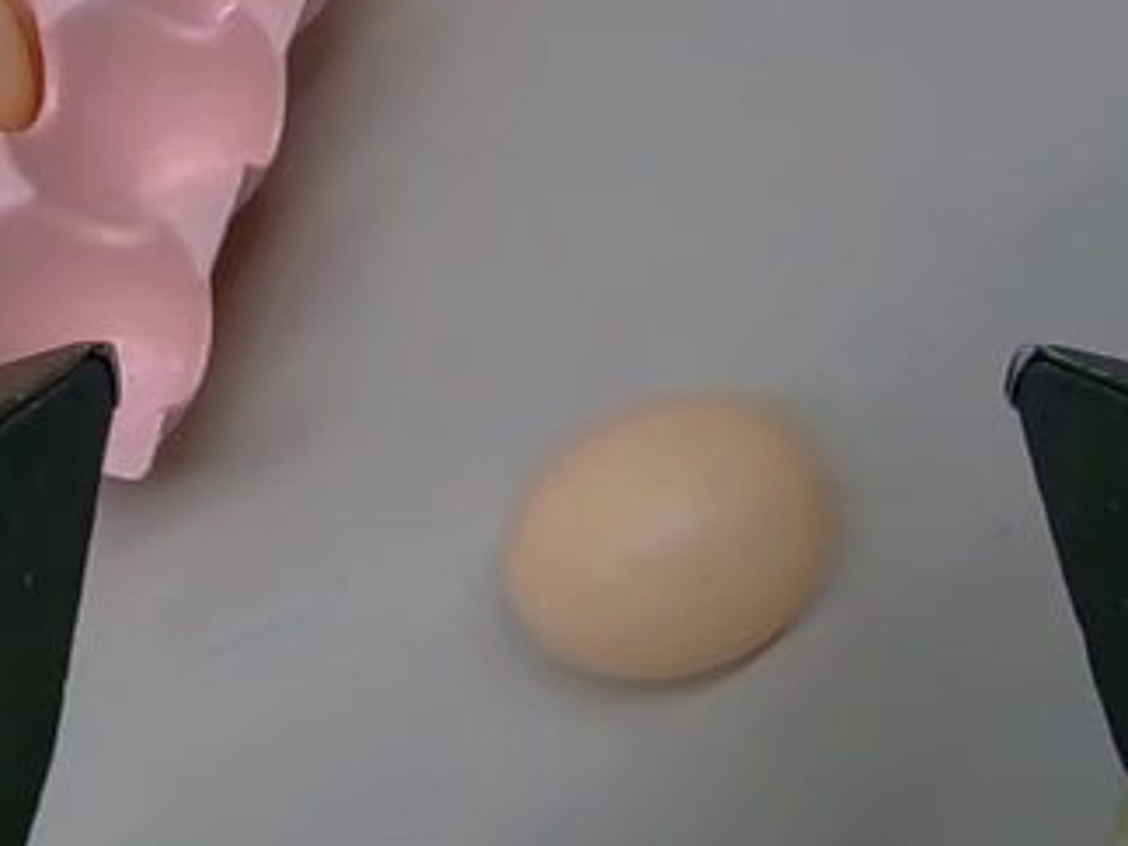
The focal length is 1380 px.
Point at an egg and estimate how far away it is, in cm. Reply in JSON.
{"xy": [670, 541], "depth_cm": 17.9}
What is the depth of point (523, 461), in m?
0.221
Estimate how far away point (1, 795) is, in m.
0.076
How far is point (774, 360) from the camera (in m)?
0.224
